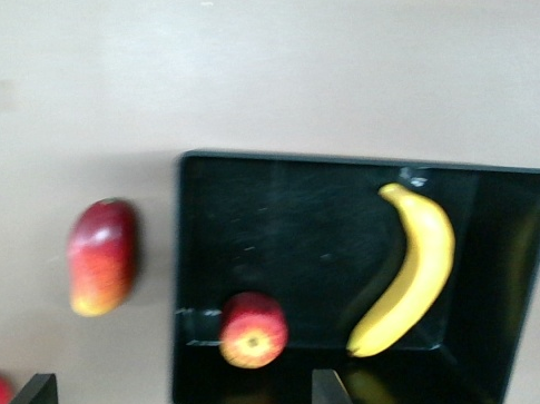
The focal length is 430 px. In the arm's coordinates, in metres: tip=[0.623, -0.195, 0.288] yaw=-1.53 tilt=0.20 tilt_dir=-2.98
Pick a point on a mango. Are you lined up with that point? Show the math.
Mango: at (101, 256)
Going straight down, the gripper lands at: (197, 199)
Offset right in the picture ≈ -0.090 m
Offset up in the picture ≈ -0.038 m
Picture right, in the arm's axes = (cos(yaw), sin(yaw)) = (cos(-1.53), sin(-1.53)) = (0.041, -0.999)
Picture up, in the arm's axes = (-sin(yaw), cos(yaw)) = (0.999, 0.041)
Move = offset right × picture right + offset up × picture up = -0.090 × (0.041, -0.999) + (-0.038) × (0.999, 0.041) = (-0.042, 0.088) m
Target = tip + move = (0.623, -0.195) + (-0.042, 0.088) = (0.581, -0.107) m
Distance to move = √((-0.042)² + 0.088²) = 0.098 m
Lined up (within 0.02 m)? 0.098 ≥ 0.02, so no
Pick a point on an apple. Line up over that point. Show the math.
Apple: at (253, 331)
Going straight down, the gripper lands at: (197, 199)
Offset right in the picture ≈ 0.051 m
Offset up in the picture ≈ -0.120 m
Picture right, in the arm's axes = (cos(yaw), sin(yaw)) = (cos(-1.53), sin(-1.53)) = (0.041, -0.999)
Picture up, in the arm's axes = (-sin(yaw), cos(yaw)) = (0.999, 0.041)
Move = offset right × picture right + offset up × picture up = 0.051 × (0.041, -0.999) + (-0.120) × (0.999, 0.041) = (-0.118, -0.056) m
Target = tip + move = (0.623, -0.195) + (-0.118, -0.056) = (0.505, -0.251) m
Distance to move = √((-0.118)² + (-0.056)²) = 0.131 m
Already lined up (within 0.02 m)? 0.131 ≥ 0.02, so no
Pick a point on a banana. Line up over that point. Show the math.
Banana: at (405, 269)
Going straight down, the gripper lands at: (197, 199)
Offset right in the picture ≈ 0.224 m
Offset up in the picture ≈ -0.083 m
Picture right, in the arm's axes = (cos(yaw), sin(yaw)) = (cos(-1.53), sin(-1.53)) = (0.041, -0.999)
Picture up, in the arm's axes = (-sin(yaw), cos(yaw)) = (0.999, 0.041)
Move = offset right × picture right + offset up × picture up = 0.224 × (0.041, -0.999) + (-0.083) × (0.999, 0.041) = (-0.074, -0.227) m
Target = tip + move = (0.623, -0.195) + (-0.074, -0.227) = (0.549, -0.422) m
Distance to move = √((-0.074)² + (-0.227)²) = 0.239 m
Already lined up (within 0.02 m)? 0.239 ≥ 0.02, so no
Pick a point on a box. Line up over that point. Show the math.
Box: at (189, 281)
Going straight down, the gripper lands at: (197, 199)
Offset right in the picture ≈ -0.012 m
Offset up in the picture ≈ -0.092 m
Picture right, in the arm's axes = (cos(yaw), sin(yaw)) = (cos(-1.53), sin(-1.53)) = (0.041, -0.999)
Picture up, in the arm's axes = (-sin(yaw), cos(yaw)) = (0.999, 0.041)
Move = offset right × picture right + offset up × picture up = -0.012 × (0.041, -0.999) + (-0.092) × (0.999, 0.041) = (-0.092, 0.008) m
Target = tip + move = (0.623, -0.195) + (-0.092, 0.008) = (0.531, -0.187) m
Distance to move = √((-0.092)² + 0.008²) = 0.092 m
Already lined up (within 0.02 m)? 0.092 ≥ 0.02, so no
